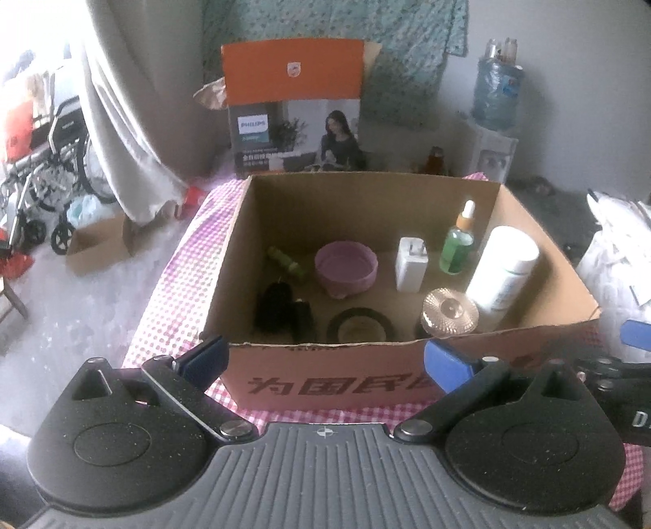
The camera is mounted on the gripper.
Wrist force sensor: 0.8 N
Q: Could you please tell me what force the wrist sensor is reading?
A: 0.8 N
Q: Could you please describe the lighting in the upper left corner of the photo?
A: Very bright and overexposed.
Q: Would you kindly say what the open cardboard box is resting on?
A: The open cardboard box is on the cloth-covered table.
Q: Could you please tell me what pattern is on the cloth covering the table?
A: The cloth has a pink and white checked pattern.
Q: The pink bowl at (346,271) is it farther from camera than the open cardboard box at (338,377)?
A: Yes
